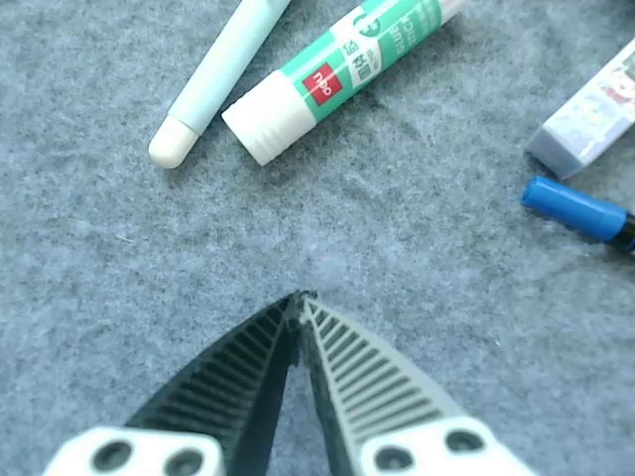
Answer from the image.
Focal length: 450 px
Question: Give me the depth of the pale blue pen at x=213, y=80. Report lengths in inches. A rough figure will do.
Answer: roughly 6 inches

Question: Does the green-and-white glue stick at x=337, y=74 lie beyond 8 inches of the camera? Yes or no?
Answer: no

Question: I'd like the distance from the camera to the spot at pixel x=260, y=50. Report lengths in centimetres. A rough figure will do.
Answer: roughly 15 centimetres

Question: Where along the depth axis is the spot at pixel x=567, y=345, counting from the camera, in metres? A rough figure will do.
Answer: roughly 0.13 metres

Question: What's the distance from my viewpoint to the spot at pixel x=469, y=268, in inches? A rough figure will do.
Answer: roughly 5 inches

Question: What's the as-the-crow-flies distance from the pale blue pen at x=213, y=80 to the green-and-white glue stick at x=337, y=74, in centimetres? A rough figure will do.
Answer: roughly 4 centimetres

